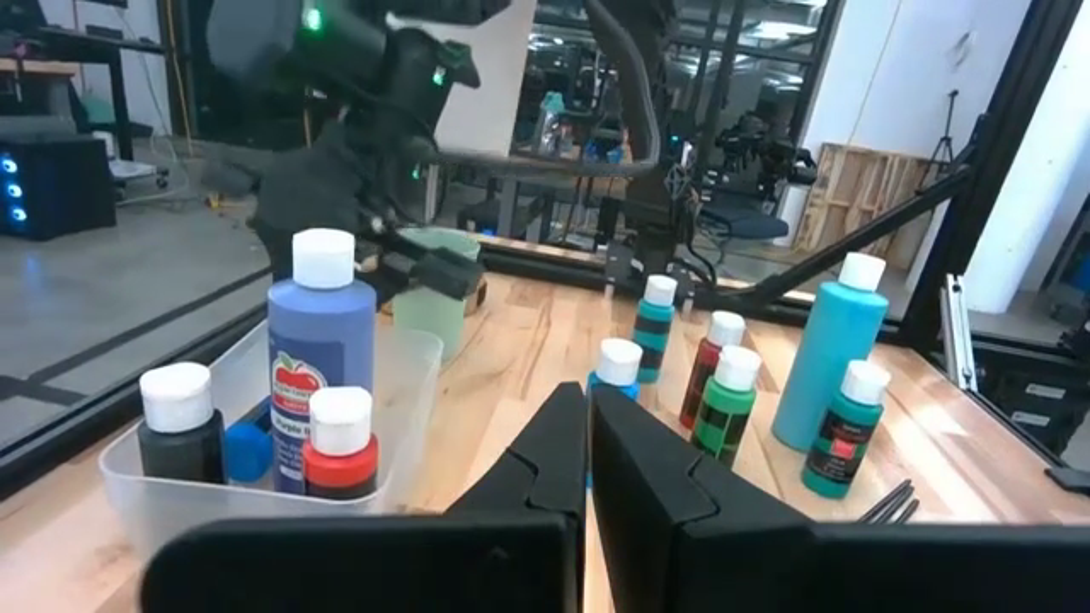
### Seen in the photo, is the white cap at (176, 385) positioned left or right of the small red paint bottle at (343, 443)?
left

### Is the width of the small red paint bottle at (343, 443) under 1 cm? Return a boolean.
False

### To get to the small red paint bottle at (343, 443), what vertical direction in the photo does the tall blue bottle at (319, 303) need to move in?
down

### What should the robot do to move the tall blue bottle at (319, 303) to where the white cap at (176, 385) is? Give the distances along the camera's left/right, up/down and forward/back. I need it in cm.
6.2 to the left, 3.7 down, 0.7 back

